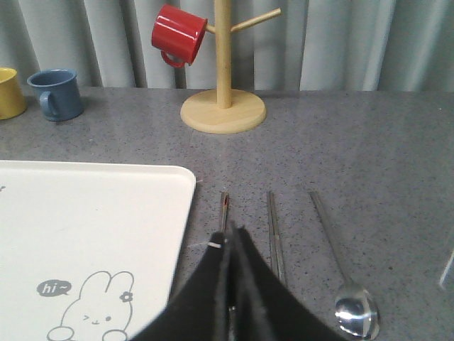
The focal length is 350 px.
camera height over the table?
The camera is at 0.29 meters.

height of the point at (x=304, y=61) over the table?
It's 0.05 meters up.

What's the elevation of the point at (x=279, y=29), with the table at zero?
It's 0.11 meters up.

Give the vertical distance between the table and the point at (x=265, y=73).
It's 0.03 meters up.

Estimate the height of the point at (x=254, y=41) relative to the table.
Its height is 0.09 meters.

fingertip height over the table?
The tips are 0.19 meters up.

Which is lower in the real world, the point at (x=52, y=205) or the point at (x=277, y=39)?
It's the point at (x=52, y=205).

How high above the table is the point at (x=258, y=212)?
Its height is 0.00 meters.

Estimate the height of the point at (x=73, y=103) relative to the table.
Its height is 0.02 meters.

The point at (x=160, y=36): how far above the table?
It's 0.13 meters up.

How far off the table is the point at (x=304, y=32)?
It's 0.10 meters up.

